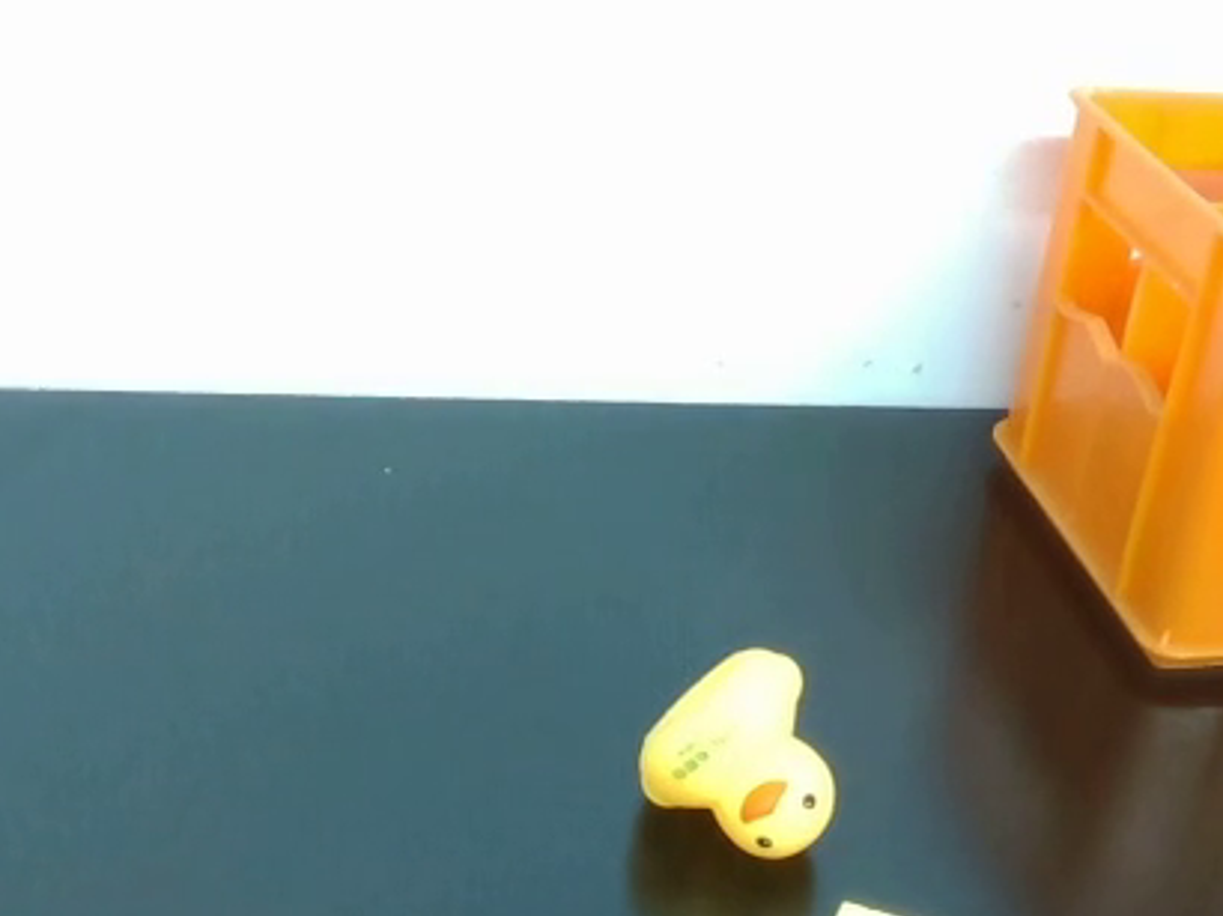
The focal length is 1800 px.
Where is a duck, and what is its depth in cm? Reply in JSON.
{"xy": [738, 759], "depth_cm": 44.3}
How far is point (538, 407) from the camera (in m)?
0.633
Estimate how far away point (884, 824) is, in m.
0.476
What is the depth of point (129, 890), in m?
0.413
